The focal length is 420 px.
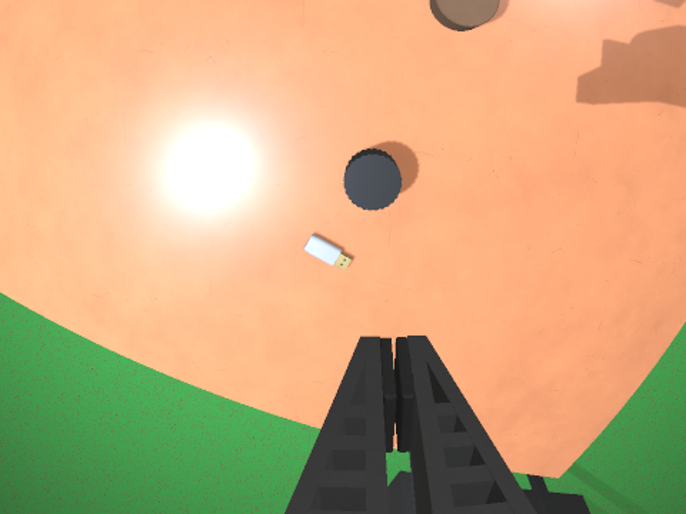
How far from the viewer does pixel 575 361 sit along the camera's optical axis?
41.6cm

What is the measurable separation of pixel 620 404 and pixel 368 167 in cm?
45.4

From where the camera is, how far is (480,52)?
300mm

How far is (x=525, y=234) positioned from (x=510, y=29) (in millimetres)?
184

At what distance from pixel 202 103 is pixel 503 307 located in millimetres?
337

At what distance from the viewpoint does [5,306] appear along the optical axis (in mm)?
1487

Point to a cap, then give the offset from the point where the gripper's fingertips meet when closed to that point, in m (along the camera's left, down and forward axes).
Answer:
(372, 180), offset (-0.011, -0.083, 0.226)

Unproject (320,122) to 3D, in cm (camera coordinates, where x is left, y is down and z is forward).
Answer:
(1.9, -11.0, 33.0)

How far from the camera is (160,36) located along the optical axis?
303 millimetres

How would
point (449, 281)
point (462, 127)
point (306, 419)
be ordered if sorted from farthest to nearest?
1. point (306, 419)
2. point (449, 281)
3. point (462, 127)

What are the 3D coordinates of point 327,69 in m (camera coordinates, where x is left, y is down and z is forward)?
(0.014, -0.150, 0.313)

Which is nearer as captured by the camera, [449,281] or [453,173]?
[453,173]

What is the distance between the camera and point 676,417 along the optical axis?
1.618 m

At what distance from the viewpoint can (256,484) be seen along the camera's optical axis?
1815 millimetres

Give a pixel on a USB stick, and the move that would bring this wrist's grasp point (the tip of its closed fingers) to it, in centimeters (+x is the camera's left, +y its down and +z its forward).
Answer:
(326,252), offset (2.5, -2.9, 27.6)

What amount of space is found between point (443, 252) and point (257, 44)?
9.47 inches

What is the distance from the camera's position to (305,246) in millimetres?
370

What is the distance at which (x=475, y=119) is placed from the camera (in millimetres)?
323
